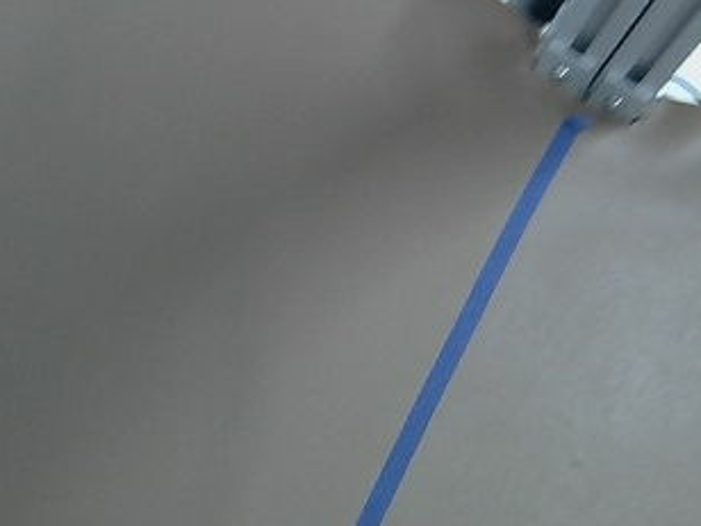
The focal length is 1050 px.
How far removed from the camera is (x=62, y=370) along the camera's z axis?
0.504 metres

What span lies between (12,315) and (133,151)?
111 millimetres

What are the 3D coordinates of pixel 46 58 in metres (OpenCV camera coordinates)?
(-0.168, -0.113, 0.576)

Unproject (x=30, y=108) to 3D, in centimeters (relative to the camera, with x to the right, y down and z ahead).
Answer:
(-17.2, -8.4, 56.1)

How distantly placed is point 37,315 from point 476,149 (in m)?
0.255

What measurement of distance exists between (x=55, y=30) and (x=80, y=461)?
246 mm

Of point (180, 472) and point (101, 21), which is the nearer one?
point (180, 472)

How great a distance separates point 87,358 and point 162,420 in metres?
0.049

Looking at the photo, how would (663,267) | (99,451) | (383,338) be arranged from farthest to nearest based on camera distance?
(663,267) > (383,338) > (99,451)

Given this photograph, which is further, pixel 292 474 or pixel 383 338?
pixel 383 338

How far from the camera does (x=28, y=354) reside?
0.505 meters

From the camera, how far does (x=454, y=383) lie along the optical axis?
21.03 inches

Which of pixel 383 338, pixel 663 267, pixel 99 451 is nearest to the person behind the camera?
pixel 99 451

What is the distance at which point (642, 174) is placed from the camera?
0.603 metres

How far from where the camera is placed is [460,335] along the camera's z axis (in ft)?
1.789

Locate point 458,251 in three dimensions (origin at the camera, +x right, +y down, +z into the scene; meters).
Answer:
(0.057, -0.006, 0.565)

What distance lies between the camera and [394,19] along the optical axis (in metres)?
0.621

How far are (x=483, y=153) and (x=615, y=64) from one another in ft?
0.272

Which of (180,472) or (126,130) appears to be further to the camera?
(126,130)

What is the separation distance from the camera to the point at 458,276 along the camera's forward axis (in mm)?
560

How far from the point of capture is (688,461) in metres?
0.537

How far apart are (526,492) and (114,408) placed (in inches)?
8.08

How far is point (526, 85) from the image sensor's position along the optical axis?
0.614 metres
